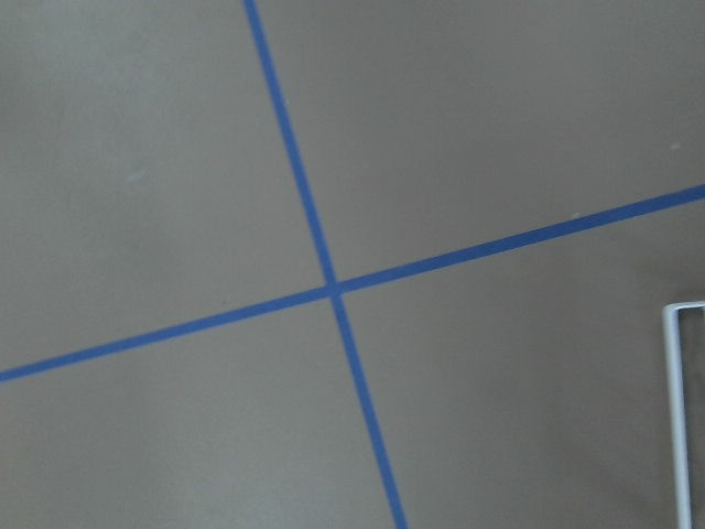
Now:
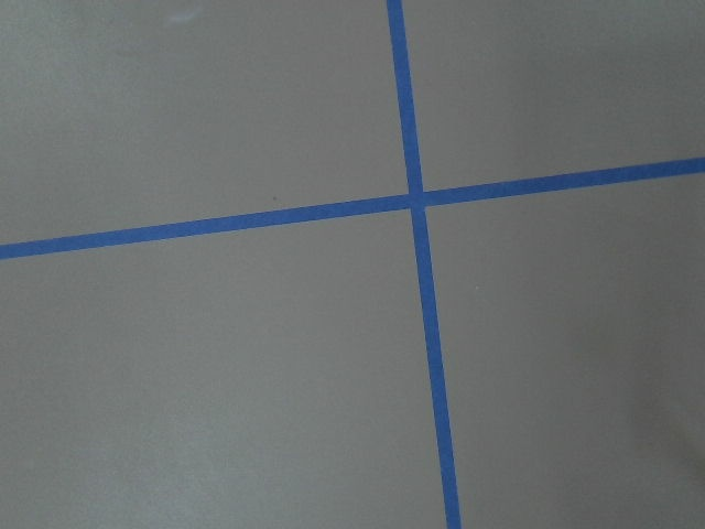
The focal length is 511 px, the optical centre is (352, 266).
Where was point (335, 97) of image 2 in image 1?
[257, 217]
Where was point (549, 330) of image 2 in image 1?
[459, 384]
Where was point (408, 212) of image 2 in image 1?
[328, 300]
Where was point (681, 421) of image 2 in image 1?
[591, 452]
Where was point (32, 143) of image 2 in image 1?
[44, 284]
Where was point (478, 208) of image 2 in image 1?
[384, 290]
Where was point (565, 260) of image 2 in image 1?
[463, 324]
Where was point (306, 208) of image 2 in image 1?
[249, 307]
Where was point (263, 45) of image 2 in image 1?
[198, 185]
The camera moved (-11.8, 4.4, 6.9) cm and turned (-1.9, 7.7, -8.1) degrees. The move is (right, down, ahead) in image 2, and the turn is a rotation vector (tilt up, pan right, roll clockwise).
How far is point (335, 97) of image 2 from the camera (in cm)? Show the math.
In image 1: (257, 217)
Lens distortion: small
With the camera's turn undone = (257, 217) rotated by (1.9, -7.7, 8.1) degrees = (193, 180)
Parallax in x = 193 - 335 = -142 px
Pixels from centre = 193 - 352 = -159 px
Depth = (focal length * move right - pixels from centre * move ahead) / parallax = (511 * (-11.8) - (-159) * 6.9) / (-142) = (-6029.8 - (-1097.1)) / (-142) = -4932.7 / (-142) = 34.7 cm
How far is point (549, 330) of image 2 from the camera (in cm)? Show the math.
In image 1: (459, 384)
Lens distortion: small
With the camera's turn undone = (459, 384) rotated by (1.9, -7.7, 8.1) degrees = (373, 373)
Parallax in x = 373 - 549 = -176 px
Pixels from centre = 373 - 352 = 21 px
Depth = (focal length * move right - pixels from centre * move ahead) / parallax = (511 * (-11.8) - 21 * 6.9) / (-176) = (-6029.8 - 144.9) / (-176) = -6174.7 / (-176) = 35.1 cm
